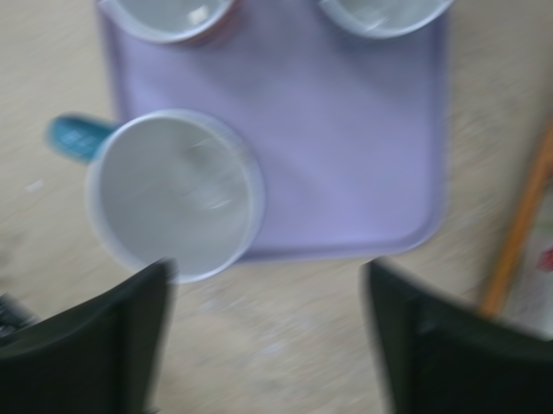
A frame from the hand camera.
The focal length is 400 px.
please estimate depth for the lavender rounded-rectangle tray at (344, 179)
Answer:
Maybe 0.286 m.
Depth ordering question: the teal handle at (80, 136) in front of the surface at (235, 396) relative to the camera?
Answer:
yes
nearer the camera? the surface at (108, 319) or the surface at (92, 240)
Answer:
The surface at (108, 319) is in front.
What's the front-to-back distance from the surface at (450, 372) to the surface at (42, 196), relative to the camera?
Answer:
0.219 m behind.
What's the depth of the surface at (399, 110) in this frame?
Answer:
0.275 m from the camera.
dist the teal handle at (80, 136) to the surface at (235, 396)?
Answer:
approx 0.249 m
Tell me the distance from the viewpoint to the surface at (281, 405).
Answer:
Estimated at 0.332 m.
